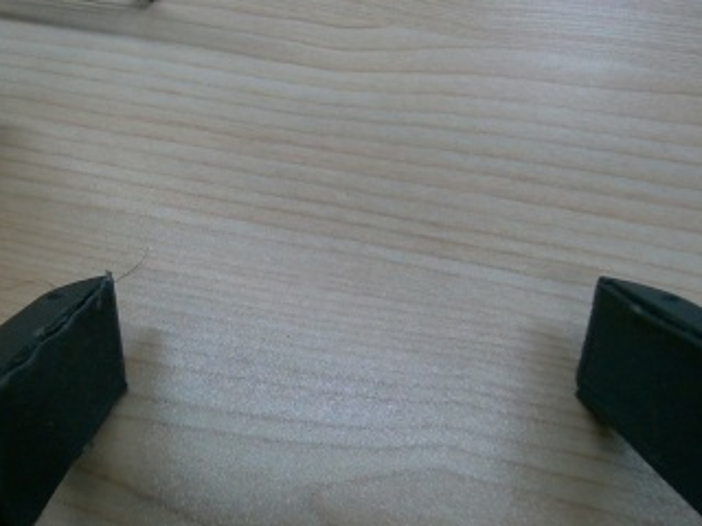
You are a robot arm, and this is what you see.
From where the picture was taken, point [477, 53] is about 0.142 m away.
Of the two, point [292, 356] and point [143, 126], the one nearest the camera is point [292, 356].
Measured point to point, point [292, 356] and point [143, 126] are 0.075 m apart.
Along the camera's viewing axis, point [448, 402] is 0.097 m out.
